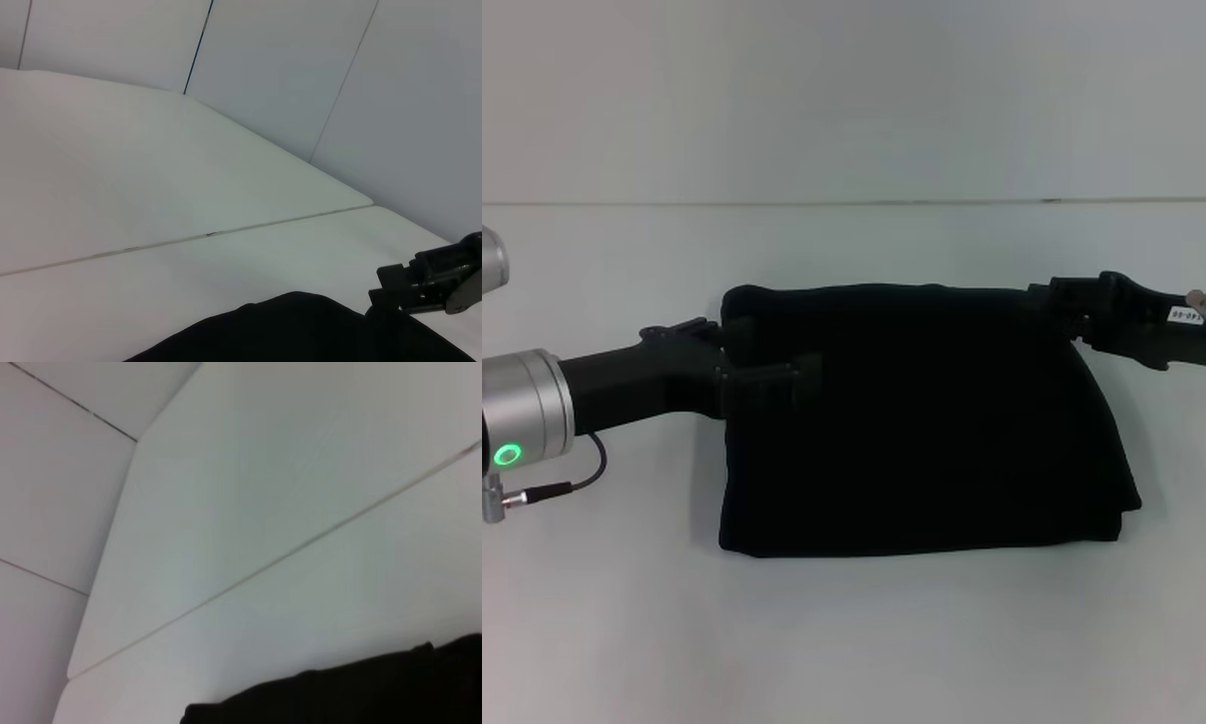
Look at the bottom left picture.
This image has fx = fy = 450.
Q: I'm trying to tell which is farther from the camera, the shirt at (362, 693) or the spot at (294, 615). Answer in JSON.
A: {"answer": "spot at (294, 615)"}
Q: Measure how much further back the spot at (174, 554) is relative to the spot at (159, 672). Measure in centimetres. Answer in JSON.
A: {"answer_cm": 12}
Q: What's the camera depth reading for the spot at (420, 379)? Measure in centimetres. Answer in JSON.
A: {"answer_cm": 37}
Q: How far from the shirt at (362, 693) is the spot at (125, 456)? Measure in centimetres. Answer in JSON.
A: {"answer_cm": 91}
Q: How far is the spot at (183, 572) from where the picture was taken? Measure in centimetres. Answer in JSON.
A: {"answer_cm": 57}
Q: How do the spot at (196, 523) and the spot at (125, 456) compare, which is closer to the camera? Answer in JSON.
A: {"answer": "spot at (196, 523)"}
